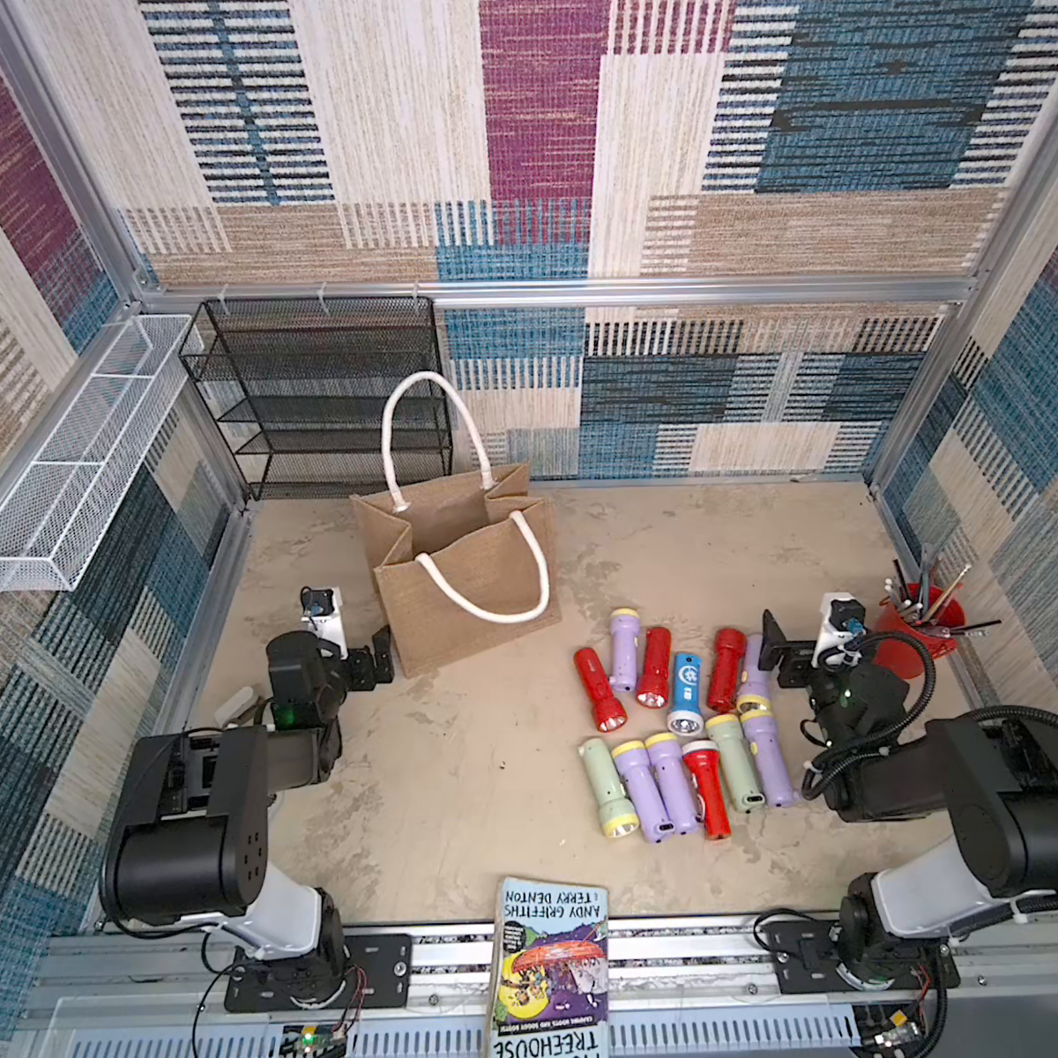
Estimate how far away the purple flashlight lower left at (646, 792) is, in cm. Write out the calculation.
Physical size ≈ 12.8 cm
Opposite edges: (625, 742), (666, 841)
Apparent size = √((666 − 625)² + (841 − 742)²) = 107 px
Focal length ≈ 670 px
Depth = focal length × physical size ÷ apparent size = 670 × 12.8 ÷ 107 = 80.1 cm
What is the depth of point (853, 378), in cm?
111.5
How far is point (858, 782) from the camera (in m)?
0.695
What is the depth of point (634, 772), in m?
0.865
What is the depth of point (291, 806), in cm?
87.0
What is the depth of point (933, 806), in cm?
59.0
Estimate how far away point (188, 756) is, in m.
0.522
